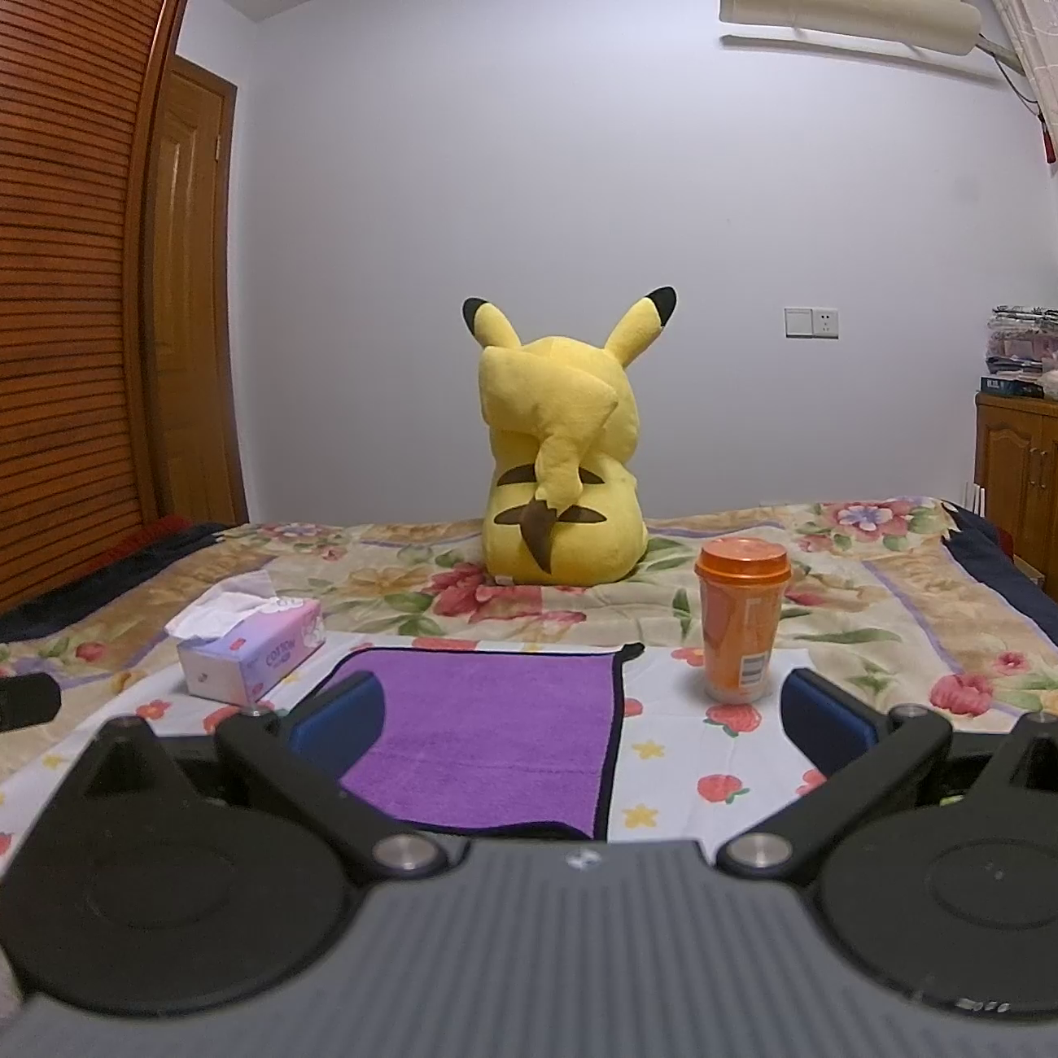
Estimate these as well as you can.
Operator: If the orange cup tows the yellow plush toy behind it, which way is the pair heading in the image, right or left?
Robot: right
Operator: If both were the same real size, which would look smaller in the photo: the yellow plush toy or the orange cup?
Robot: the yellow plush toy
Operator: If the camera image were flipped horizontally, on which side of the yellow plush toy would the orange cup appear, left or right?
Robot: left
